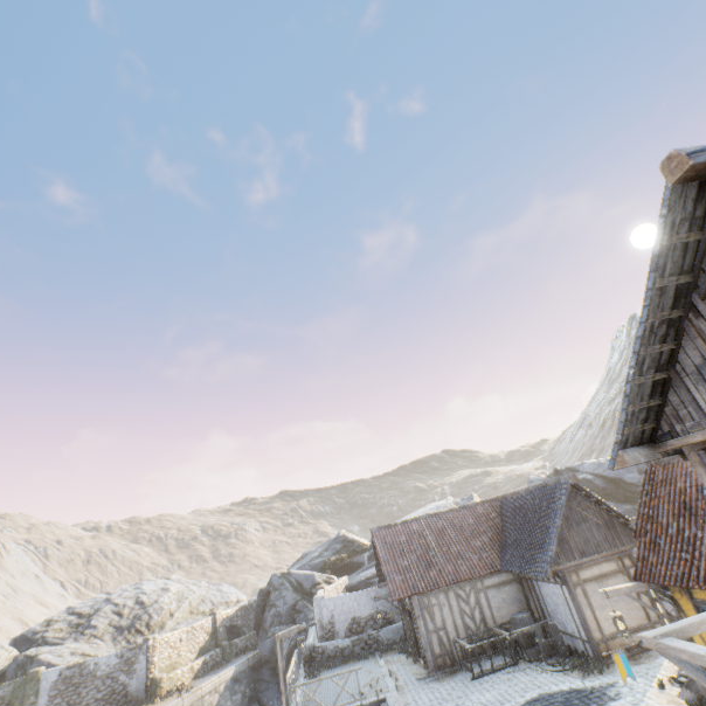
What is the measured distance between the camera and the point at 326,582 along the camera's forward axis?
105ft

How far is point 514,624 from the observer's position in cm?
1629

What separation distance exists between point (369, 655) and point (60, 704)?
1825 centimetres

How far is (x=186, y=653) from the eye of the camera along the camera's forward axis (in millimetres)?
26438

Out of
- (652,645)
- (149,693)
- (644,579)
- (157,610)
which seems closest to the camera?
(652,645)

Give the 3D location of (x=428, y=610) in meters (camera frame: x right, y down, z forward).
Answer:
(3.44, 11.63, 17.05)

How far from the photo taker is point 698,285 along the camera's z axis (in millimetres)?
4942

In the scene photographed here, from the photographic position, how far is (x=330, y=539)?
4133 cm

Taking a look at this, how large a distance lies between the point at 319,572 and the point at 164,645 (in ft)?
46.5

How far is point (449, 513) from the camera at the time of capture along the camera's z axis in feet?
70.3

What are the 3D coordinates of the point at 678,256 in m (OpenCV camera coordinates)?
(4.29, -1.27, 4.81)

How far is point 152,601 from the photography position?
33795 millimetres

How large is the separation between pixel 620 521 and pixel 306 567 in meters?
29.1

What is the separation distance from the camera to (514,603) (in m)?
17.3

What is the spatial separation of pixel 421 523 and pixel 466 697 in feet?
26.5

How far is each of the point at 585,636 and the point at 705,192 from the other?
52.5 feet

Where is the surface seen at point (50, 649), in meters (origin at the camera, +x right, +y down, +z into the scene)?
(-20.44, 20.09, 26.19)

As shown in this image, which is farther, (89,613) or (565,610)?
(89,613)

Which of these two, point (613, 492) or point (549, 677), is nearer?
point (549, 677)

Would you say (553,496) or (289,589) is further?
(289,589)

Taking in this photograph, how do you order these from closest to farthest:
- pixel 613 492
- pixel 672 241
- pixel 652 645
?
1. pixel 672 241
2. pixel 652 645
3. pixel 613 492

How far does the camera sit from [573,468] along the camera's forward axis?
34.0 m

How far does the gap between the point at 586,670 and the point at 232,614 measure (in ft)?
90.7
